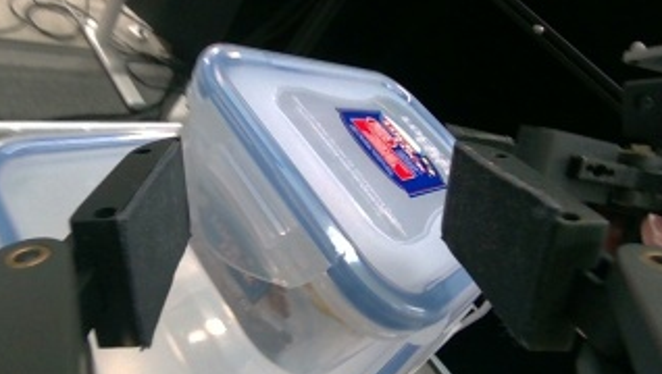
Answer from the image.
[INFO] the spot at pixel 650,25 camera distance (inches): 40.1
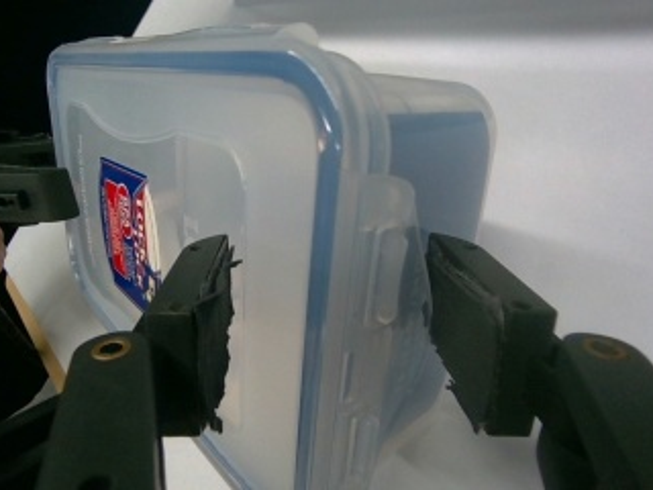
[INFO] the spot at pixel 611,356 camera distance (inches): 2.6
